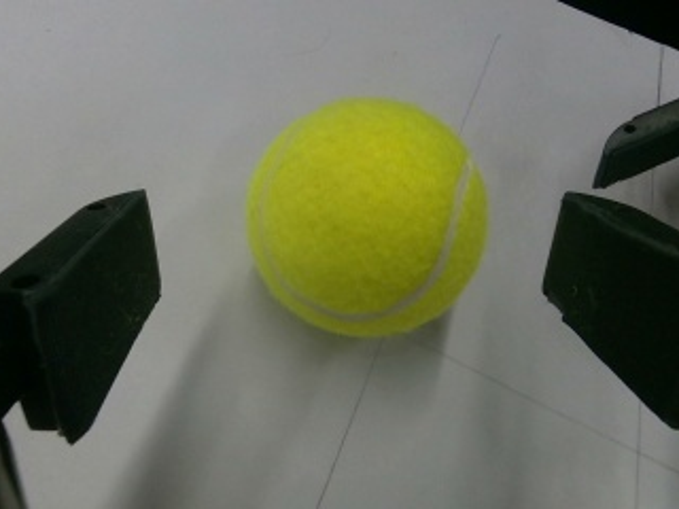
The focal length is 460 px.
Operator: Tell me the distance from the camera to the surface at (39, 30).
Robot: 185mm
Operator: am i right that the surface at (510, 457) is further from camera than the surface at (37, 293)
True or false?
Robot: true
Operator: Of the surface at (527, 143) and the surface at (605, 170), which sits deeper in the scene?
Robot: the surface at (527, 143)
